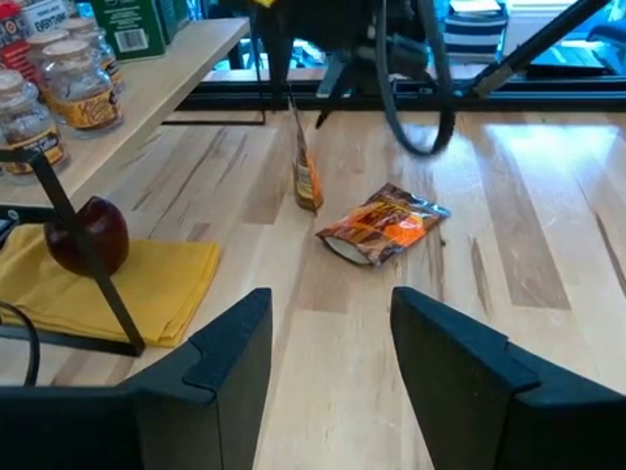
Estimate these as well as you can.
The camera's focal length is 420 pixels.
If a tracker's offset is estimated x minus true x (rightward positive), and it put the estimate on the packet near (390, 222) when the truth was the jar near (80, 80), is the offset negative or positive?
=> Positive
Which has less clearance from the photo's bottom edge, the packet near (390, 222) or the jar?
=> The packet
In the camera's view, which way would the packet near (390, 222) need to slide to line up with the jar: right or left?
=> Left
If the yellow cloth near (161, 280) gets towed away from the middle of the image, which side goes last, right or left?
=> Right
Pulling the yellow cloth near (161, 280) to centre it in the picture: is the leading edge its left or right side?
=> Right
